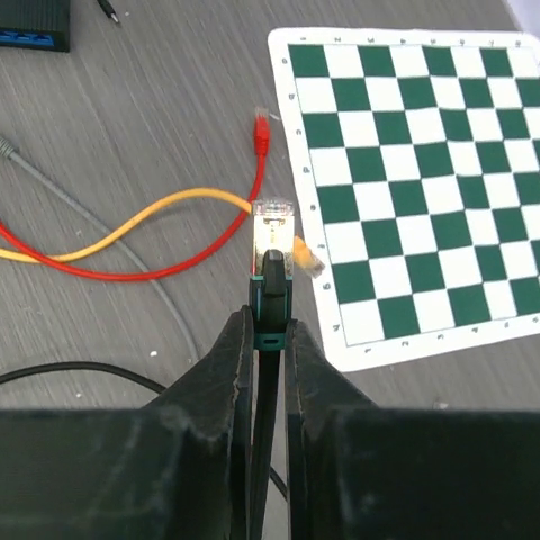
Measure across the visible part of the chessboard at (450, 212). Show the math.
Actual span: about 33.5 cm
Endpoints: (417, 30), (475, 345)
Span in pixels = sqrt((475 - 417)^2 + (345 - 30)^2) = 320 px
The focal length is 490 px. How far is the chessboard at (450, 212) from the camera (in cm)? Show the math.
Distance from the camera = focal length * actual span / span in pixels = 490 * 33.5 / 320 = 51.3 cm
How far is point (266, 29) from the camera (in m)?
0.473
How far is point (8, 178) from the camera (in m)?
0.386
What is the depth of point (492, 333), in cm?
46.5
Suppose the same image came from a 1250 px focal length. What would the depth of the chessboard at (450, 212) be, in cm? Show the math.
Distance from the camera = focal length * actual span / span in pixels = 1250 * 33.5 / 320 = 130.9 cm
